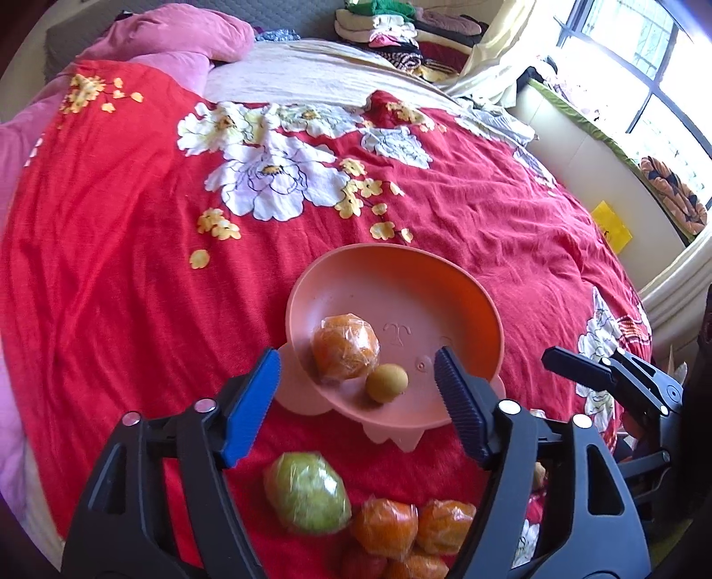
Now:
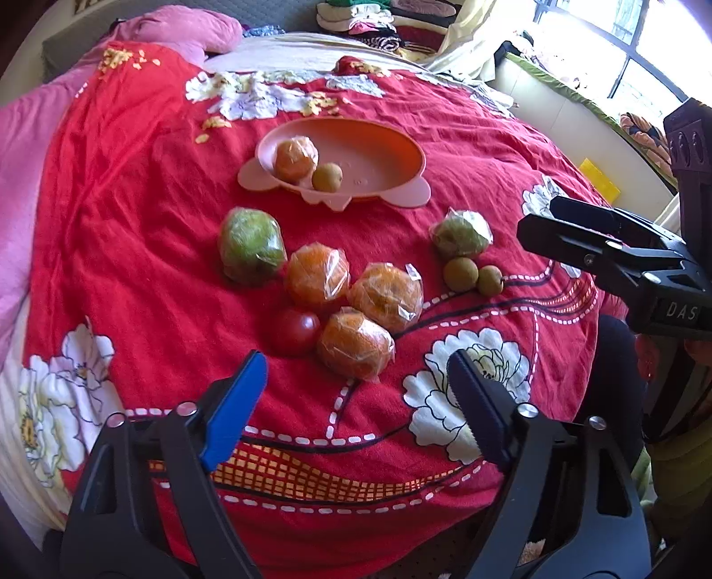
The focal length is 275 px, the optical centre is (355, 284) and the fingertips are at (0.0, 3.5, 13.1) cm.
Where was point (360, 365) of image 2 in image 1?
out of view
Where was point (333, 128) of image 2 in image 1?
[387, 262]
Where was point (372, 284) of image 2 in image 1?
[440, 538]
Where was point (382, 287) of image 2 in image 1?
[448, 537]
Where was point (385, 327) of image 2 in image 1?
[443, 560]
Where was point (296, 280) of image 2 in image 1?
[369, 548]
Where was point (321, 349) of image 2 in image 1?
out of view
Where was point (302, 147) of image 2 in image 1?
[359, 342]
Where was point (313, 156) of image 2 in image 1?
[375, 356]
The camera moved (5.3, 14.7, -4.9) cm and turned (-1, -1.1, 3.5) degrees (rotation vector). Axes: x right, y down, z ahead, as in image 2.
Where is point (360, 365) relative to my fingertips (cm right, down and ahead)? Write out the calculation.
Same point in image 1: out of view, so can't triangulate
Estimated depth ≈ 13.4 cm
Right of the camera ≈ 0.3 cm
Down from the camera ≈ 4.1 cm
From the fingertips = (right, down, depth) − fingertips = (0.3, 4.1, 13.4) − (0.0, 3.5, 13.1) = (0.3, 0.6, 0.3) cm
Is that point where the fingertips would close? yes
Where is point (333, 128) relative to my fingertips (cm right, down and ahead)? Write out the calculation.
Same point in image 1: (387, 262)
Lens distortion: too large to triangulate
Estimated depth ≈ 26.3 cm
Right of the camera ≈ -2.4 cm
Down from the camera ≈ -16.9 cm
From the fingertips = (right, down, depth) − fingertips = (-2.4, -16.9, 26.3) − (0.0, 3.5, 13.1) = (-2.4, -20.4, 13.2) cm
Is that point where the fingertips would close? no
